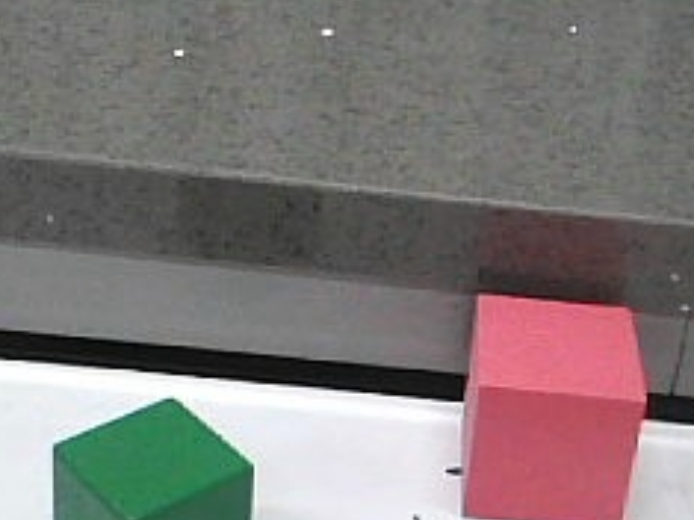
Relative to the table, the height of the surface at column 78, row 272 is 3.9 centimetres.
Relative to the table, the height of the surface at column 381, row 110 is 9.4 centimetres.
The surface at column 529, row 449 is 3.4 centimetres above the table.
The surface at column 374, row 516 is 0.0 centimetres above the table.
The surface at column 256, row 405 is 0.0 centimetres above the table.
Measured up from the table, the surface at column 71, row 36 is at 9.4 centimetres.
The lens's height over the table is 35.5 centimetres.
